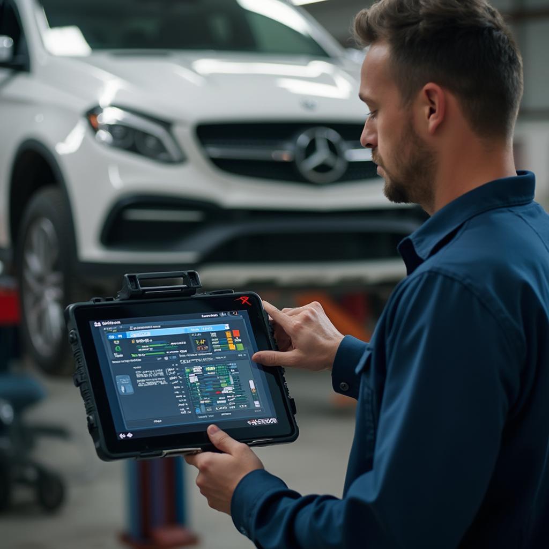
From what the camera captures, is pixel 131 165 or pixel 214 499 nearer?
pixel 214 499

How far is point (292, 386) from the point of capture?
569 cm

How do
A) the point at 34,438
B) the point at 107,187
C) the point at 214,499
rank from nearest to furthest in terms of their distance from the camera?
the point at 214,499 → the point at 107,187 → the point at 34,438

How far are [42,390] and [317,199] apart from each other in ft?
5.07

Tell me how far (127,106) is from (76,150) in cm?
23

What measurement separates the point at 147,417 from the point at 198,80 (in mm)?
2364

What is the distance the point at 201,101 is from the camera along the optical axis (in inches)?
130

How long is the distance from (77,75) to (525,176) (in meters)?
2.52

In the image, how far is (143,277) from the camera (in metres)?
1.29

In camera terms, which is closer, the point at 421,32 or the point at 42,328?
the point at 421,32

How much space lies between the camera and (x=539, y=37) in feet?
33.9

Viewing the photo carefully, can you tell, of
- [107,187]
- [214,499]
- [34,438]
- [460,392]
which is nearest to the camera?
[460,392]

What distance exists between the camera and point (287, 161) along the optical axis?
3.40 metres

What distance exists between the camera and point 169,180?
126 inches

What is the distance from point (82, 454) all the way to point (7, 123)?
1.75 meters

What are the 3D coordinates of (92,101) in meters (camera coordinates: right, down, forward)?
(-0.60, -0.57, 3.19)

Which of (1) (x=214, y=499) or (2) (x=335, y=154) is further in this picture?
(2) (x=335, y=154)

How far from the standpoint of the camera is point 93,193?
3186 millimetres

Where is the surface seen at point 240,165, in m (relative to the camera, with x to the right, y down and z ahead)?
(-0.12, -0.38, 3.36)

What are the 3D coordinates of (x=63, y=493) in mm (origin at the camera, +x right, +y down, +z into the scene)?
(-843, 875, 3883)

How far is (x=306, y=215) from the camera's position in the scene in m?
3.36

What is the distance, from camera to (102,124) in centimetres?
317

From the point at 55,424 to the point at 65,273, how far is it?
4.34 feet
